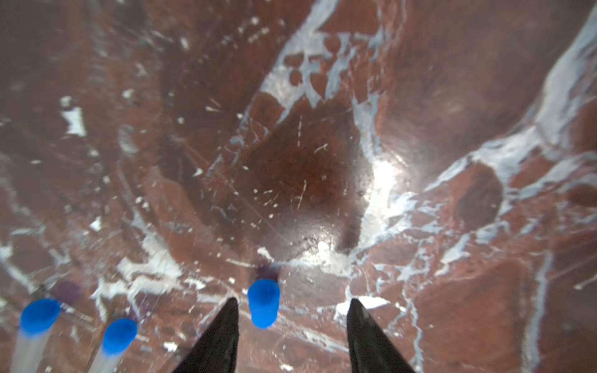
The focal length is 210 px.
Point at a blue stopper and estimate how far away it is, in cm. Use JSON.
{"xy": [264, 290], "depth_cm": 10.9}
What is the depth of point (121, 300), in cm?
13.3
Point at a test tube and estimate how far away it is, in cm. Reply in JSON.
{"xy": [119, 336], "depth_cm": 13.1}
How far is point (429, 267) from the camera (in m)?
0.102
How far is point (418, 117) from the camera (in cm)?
7.8
